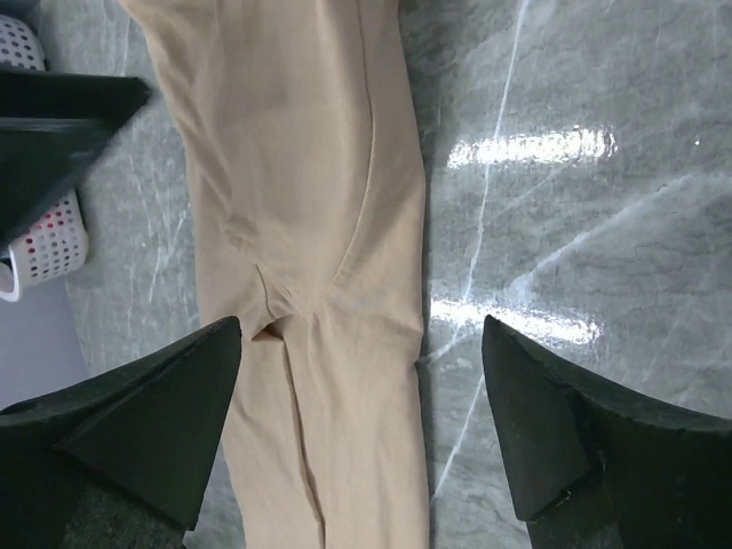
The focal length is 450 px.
Which way should the end effector shift to line up with the tan cloth at (288,97), left or right?
left

how far in front of the tool tip is the tan cloth at (288,97), along the approach
(Unit: cm)
17 cm

